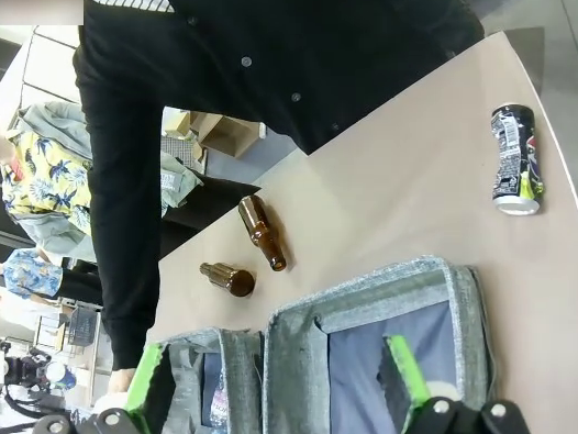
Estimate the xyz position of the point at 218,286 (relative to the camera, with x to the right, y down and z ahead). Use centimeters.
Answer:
(-14.6, 14.3, 79.6)

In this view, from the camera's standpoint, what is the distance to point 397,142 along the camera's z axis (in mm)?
559

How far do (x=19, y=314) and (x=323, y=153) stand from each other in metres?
5.385

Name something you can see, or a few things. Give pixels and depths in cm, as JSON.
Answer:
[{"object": "dark can", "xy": [512, 160], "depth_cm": 35.6}]

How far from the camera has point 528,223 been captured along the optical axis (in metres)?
0.365

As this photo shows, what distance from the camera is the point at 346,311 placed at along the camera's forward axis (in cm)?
52.4

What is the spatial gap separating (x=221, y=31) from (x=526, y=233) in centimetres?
45.3

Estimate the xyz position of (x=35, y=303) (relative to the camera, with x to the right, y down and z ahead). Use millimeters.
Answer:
(-3348, 1126, 4373)

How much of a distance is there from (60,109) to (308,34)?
3.351 ft

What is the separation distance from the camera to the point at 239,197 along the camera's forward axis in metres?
1.389

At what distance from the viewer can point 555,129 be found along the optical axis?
1.140 meters

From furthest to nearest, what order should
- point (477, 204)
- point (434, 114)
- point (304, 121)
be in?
1. point (304, 121)
2. point (434, 114)
3. point (477, 204)

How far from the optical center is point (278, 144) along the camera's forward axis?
9.228 ft

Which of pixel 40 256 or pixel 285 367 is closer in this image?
pixel 285 367

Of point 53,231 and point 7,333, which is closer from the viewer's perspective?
point 53,231

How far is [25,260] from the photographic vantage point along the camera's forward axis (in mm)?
3946

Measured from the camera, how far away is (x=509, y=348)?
34.1cm

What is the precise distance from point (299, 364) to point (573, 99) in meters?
1.309
